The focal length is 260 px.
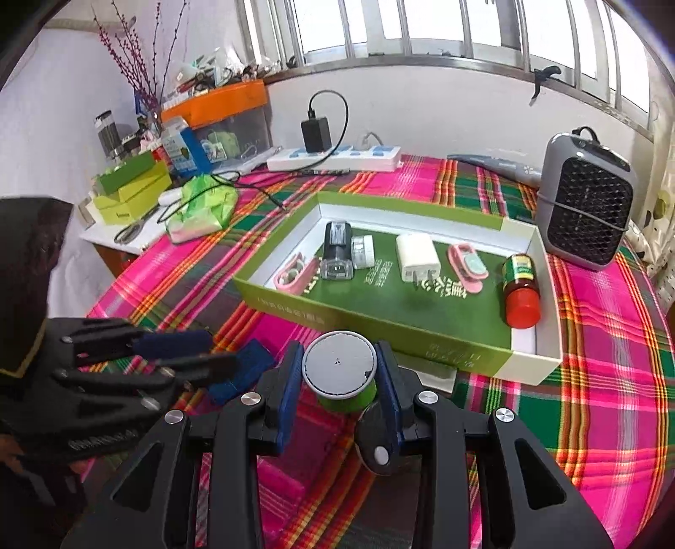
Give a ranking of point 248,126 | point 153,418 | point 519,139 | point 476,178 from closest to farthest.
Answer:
point 153,418, point 476,178, point 519,139, point 248,126

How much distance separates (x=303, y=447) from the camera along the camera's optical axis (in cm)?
13.0

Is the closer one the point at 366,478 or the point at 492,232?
the point at 366,478

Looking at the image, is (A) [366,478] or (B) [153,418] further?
(A) [366,478]

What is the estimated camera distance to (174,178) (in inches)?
23.09

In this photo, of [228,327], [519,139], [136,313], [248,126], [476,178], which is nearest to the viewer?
[228,327]

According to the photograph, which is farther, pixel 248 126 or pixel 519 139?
pixel 248 126

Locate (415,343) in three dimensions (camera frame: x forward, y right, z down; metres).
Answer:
(0.147, 0.048, 0.036)

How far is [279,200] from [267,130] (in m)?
0.42

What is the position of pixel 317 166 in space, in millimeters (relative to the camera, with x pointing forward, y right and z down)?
(431, -32, -209)

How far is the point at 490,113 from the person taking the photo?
1.327 ft

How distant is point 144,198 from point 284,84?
0.46 metres

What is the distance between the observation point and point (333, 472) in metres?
0.12

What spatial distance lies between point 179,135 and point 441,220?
60.9 centimetres

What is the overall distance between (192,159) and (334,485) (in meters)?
0.69

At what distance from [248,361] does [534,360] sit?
180 millimetres

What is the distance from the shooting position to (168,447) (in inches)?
1.93

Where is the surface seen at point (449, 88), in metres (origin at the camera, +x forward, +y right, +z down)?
(0.407, 0.249, -0.424)

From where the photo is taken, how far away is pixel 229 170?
1.850 ft

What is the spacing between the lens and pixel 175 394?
0.323ft

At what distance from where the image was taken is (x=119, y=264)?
75.2 cm

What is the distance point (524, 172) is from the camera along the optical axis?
1.012ft

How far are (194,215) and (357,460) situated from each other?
327 mm
